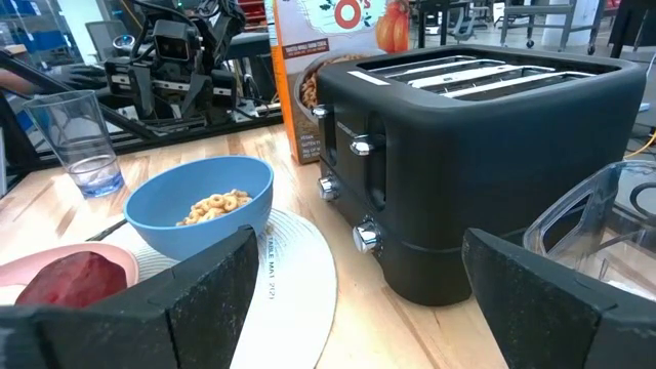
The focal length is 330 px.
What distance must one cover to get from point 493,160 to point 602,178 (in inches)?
5.11

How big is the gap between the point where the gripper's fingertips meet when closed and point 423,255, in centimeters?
16.4

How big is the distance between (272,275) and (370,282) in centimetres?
9.8

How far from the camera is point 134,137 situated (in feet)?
2.345

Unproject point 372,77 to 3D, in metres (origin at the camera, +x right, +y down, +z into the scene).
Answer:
(0.042, -0.105, 0.318)

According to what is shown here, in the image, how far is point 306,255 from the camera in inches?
13.97

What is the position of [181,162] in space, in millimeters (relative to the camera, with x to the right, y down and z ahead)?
(-279, -46, 627)

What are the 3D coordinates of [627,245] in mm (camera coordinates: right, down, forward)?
(296, 58, 325)

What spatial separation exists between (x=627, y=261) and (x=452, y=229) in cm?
20.5

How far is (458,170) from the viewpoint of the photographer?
0.225 metres

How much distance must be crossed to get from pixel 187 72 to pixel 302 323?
0.431m

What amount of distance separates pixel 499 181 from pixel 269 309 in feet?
0.712

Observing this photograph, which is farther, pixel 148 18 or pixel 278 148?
pixel 278 148

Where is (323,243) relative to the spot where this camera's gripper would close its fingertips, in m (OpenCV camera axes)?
(-0.017, 0.045, 0.262)

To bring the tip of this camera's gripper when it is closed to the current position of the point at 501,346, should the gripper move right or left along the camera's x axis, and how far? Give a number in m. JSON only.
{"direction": "right", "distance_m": 0.036}

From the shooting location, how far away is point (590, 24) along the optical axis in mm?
4279

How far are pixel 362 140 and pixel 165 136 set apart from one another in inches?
23.09

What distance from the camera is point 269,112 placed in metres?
0.809

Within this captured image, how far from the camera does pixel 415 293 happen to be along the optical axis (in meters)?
0.280

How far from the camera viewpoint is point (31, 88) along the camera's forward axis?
0.603 meters

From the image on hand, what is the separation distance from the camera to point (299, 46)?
480 mm

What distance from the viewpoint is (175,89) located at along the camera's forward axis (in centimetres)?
52.3

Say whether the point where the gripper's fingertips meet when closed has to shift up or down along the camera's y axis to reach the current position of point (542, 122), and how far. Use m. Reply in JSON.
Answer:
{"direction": "up", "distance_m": 0.064}

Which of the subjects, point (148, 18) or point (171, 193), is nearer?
point (171, 193)

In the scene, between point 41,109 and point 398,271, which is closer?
point 398,271

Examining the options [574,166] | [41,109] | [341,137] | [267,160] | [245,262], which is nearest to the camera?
[245,262]

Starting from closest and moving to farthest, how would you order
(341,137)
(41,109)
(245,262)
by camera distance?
(245,262) < (341,137) < (41,109)
